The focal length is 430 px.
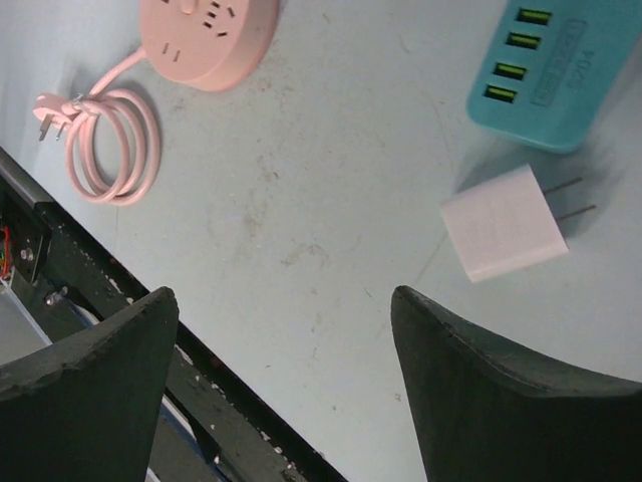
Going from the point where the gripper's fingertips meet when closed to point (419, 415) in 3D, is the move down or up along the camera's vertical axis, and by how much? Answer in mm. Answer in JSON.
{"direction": "down", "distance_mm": 30}

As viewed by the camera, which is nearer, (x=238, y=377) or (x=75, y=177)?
(x=238, y=377)

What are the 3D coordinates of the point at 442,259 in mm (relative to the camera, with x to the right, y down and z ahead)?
(64, 10, 237)

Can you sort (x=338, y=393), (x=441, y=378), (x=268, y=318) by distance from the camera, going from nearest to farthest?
(x=441, y=378) < (x=338, y=393) < (x=268, y=318)

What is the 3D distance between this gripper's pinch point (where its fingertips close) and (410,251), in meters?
0.12

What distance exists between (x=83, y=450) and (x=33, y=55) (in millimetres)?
473

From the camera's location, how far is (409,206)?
24.3cm

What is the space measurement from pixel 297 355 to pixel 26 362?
21.8 centimetres

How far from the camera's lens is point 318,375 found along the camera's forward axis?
0.923 feet

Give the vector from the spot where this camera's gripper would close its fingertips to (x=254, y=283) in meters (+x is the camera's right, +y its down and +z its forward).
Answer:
(-0.034, 0.012, 0.151)

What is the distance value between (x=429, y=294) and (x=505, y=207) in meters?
0.07

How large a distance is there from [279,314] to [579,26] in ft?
0.72

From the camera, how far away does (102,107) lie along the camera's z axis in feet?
1.13

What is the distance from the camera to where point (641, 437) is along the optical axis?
0.165ft

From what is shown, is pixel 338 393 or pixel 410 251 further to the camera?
pixel 338 393

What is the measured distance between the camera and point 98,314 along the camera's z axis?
391 mm

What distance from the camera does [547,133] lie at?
0.18 metres

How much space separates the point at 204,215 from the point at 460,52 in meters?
0.20

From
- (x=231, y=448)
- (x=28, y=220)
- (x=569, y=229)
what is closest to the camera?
(x=569, y=229)

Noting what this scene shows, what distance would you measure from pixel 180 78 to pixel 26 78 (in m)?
0.27

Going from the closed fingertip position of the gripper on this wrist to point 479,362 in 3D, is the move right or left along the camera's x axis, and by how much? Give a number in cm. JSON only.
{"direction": "right", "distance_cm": 4.3}

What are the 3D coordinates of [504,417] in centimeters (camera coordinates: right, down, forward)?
(3.0, 2.9, 7.3)

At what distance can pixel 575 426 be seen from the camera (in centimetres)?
5.6

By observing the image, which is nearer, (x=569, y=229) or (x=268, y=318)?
(x=569, y=229)

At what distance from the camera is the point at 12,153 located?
1.472ft

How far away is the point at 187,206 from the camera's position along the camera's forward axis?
325 mm

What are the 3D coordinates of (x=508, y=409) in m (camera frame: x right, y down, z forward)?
(0.030, 0.027, 0.072)
